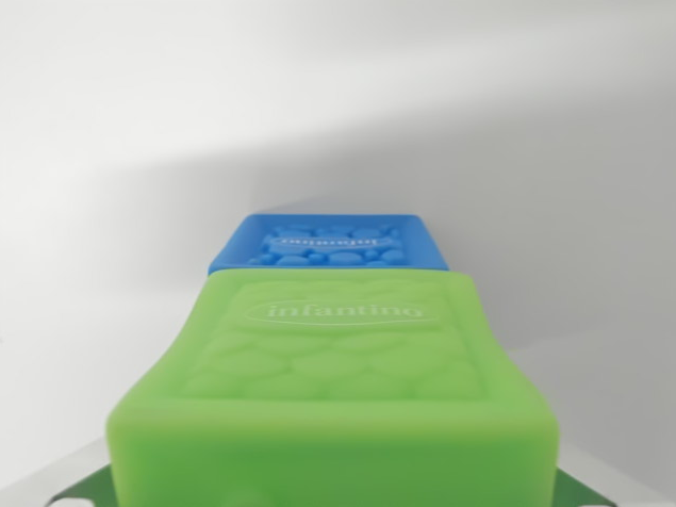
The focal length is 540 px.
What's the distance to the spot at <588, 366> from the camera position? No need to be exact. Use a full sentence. Seen from the camera, the spot at <588, 366> lies at a depth of 0.18 m.
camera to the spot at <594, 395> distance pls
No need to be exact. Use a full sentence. The camera sees the spot at <594, 395> at a depth of 0.18 m.
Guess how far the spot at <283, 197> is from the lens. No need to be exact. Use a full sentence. Looking through the camera, the spot at <283, 197> is about 0.16 m away.
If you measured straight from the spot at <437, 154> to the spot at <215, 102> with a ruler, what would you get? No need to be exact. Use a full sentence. Taking depth into account, the spot at <437, 154> and the spot at <215, 102> are 0.07 m apart.
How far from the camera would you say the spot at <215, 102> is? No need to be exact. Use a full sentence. The spot at <215, 102> appears at a camera distance of 0.16 m.
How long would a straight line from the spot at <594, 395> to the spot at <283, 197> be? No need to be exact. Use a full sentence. The direct distance between the spot at <594, 395> and the spot at <283, 197> works out to 0.12 m.
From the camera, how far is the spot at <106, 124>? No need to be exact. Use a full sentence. The photo places the spot at <106, 124> at a depth of 0.16 m.
